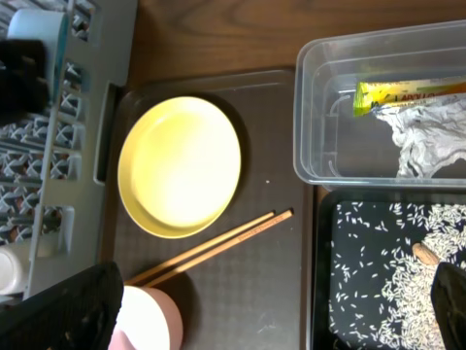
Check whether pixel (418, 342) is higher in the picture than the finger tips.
No.

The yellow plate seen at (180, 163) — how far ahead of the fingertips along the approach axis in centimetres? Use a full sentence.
Only counting the approach direction, the yellow plate is forward of the fingertip plane by 32.1 centimeters.

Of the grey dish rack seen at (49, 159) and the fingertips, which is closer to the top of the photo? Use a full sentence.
The grey dish rack seen at (49, 159) is nearer the top of the photo than the fingertips.

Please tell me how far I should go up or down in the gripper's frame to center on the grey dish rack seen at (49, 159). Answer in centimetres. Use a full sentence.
The up/down offset of the grey dish rack seen at (49, 159) from the tool axis, in the tool frame, is 7.0 centimeters down.

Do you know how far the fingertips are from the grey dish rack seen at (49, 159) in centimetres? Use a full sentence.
The grey dish rack is located 39.3 centimeters from the end effector's fingertips.

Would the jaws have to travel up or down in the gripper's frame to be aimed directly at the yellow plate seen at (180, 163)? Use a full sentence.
In the end effector's frame, the vertical direction toward the yellow plate seen at (180, 163) is down.

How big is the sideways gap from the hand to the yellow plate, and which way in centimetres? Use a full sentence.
To be in line with the yellow plate, the fingertips should slide 12.8 centimeters to the left.

